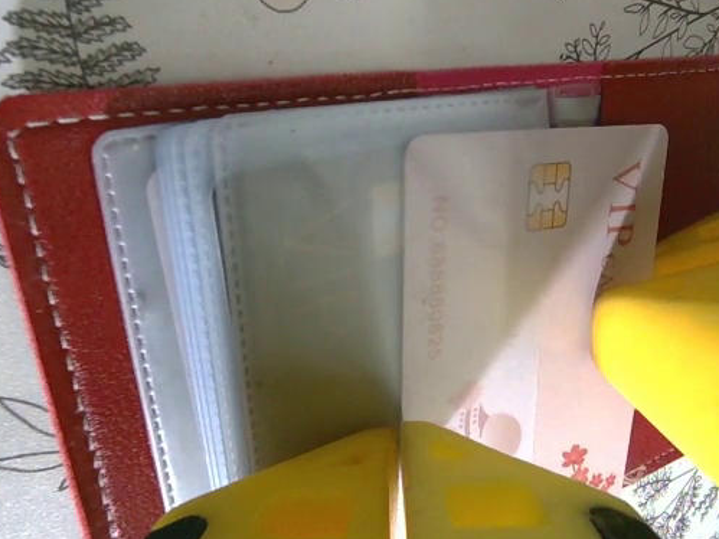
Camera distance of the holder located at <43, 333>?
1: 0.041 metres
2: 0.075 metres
2
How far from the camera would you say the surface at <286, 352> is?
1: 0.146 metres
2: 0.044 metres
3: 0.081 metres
3
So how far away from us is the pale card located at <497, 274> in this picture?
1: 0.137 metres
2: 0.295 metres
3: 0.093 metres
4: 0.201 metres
3
